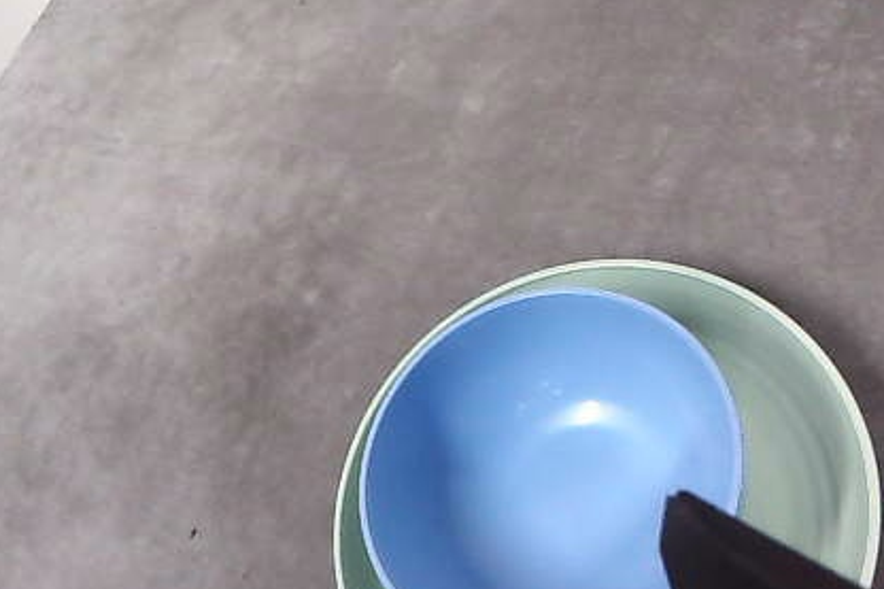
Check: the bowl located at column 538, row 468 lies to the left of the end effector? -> no
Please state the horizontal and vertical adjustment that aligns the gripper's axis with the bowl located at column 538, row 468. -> right: 9.3 cm; down: 13.5 cm
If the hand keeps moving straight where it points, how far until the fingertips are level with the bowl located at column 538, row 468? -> 23.4 cm
